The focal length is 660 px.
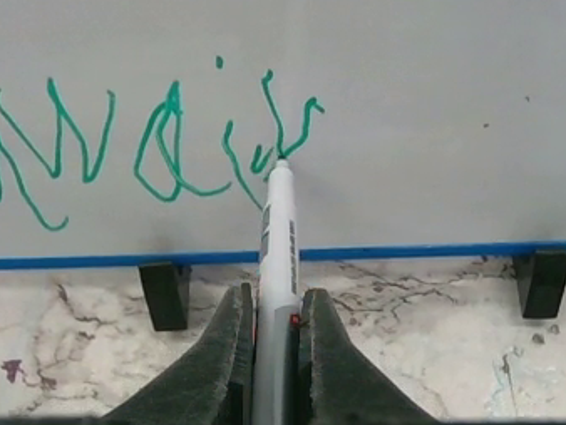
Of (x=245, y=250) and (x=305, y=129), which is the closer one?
(x=305, y=129)

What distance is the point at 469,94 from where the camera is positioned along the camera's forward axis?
20.2 cm

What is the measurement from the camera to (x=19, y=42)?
19.4 centimetres

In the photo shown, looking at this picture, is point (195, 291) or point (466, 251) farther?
point (195, 291)

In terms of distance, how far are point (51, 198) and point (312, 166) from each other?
9.3cm

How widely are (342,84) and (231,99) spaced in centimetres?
3.5

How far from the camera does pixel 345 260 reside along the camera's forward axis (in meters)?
0.268

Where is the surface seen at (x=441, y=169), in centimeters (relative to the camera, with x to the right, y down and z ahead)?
(5.4, -1.5, 22.3)

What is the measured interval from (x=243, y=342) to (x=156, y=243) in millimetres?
142

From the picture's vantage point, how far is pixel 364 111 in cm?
20.7

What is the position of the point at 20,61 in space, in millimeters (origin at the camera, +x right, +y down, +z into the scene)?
(-77, -45, 198)

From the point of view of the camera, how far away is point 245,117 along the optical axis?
8.27 inches

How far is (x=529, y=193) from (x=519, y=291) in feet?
0.150

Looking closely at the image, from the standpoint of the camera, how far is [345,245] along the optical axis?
24.9 centimetres

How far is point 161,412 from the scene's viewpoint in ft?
0.269

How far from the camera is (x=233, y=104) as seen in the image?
20.7 cm

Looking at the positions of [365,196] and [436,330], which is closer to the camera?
[365,196]
